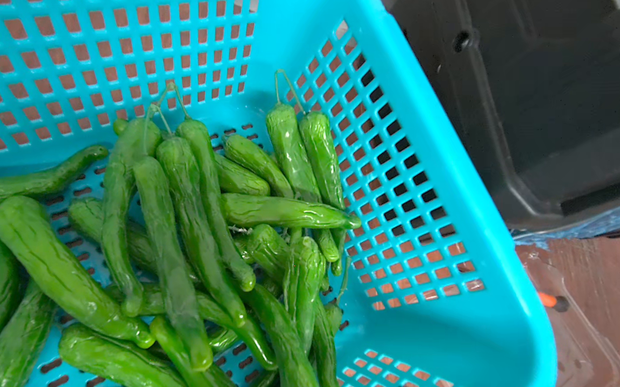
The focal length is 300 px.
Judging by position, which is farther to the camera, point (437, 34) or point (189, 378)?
point (437, 34)

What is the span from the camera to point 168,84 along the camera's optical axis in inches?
7.12

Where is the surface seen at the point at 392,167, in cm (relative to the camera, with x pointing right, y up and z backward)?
(4.8, 1.3, -18.6)

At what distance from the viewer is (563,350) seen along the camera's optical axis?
30.5 cm

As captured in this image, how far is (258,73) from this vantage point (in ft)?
0.704

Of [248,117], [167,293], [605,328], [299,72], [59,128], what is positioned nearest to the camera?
[167,293]

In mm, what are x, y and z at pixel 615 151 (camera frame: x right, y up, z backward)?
(132, 16, -144)

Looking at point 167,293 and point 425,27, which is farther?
point 425,27

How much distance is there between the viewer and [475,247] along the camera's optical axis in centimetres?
16.4

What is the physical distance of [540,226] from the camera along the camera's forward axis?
176 mm

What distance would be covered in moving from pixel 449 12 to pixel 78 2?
19.9 cm

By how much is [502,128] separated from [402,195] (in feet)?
0.198

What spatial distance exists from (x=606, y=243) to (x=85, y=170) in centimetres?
54.7

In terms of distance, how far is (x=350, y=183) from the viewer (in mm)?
207

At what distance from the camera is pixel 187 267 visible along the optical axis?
5.85 inches

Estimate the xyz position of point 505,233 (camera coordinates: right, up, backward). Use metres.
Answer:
(0.100, -0.020, -0.162)

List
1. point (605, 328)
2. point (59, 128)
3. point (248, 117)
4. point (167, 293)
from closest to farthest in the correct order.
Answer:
point (167, 293) → point (59, 128) → point (248, 117) → point (605, 328)

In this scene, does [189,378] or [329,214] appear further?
[329,214]

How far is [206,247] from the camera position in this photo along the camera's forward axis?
16.0cm

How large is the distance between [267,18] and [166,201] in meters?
0.118

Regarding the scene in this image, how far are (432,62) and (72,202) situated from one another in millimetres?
235

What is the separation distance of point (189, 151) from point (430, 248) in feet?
0.487

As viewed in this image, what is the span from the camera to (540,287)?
12.56 inches
